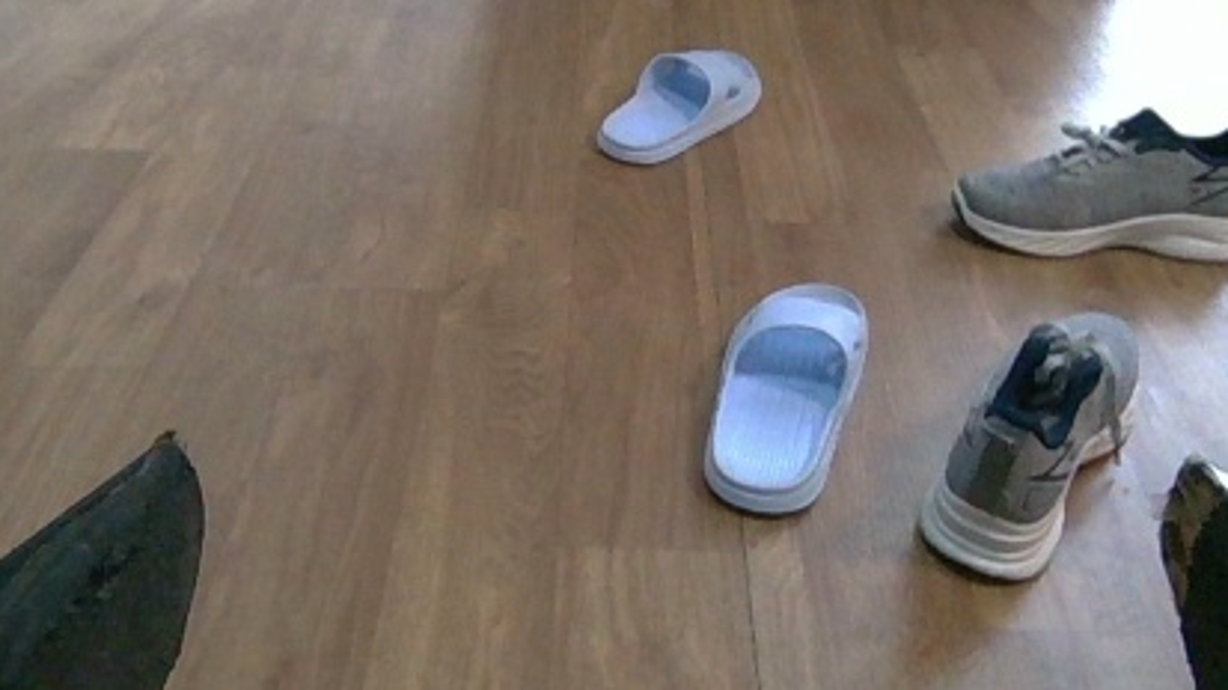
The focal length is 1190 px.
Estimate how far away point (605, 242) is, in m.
1.051
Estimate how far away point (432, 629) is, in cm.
70.0
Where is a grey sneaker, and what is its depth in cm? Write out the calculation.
Pixel: (1134, 182)
Opposite edges: (1116, 246), (1118, 124)
Apparent size = √((1118 − 1116)² + (246 − 124)²) = 122 px
Actual size ≈ 11.0 cm
Distance from the camera = focal length × actual size / apparent size = 1190 × 11.0 / 122 = 107.3 cm
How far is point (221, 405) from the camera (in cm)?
86.3
